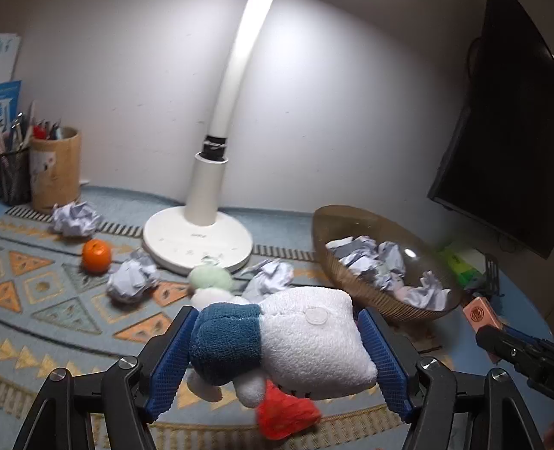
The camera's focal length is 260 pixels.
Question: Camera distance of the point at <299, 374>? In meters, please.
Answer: 0.084 meters

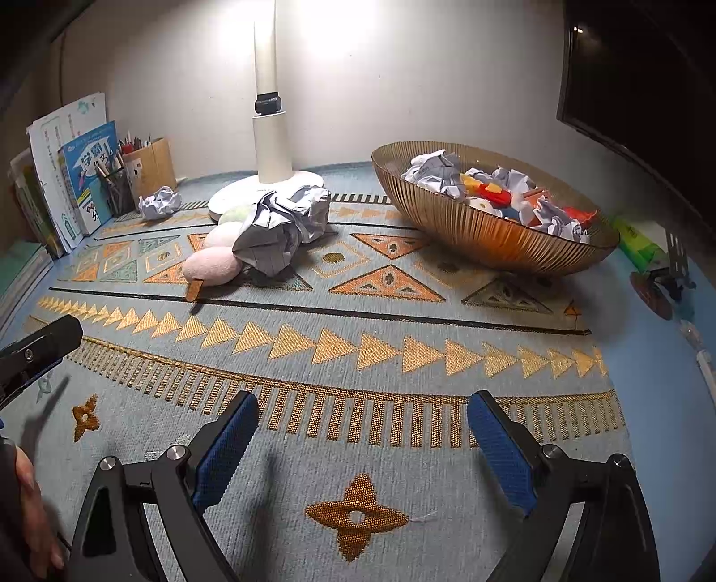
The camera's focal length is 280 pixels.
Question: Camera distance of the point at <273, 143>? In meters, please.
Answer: 0.294 meters

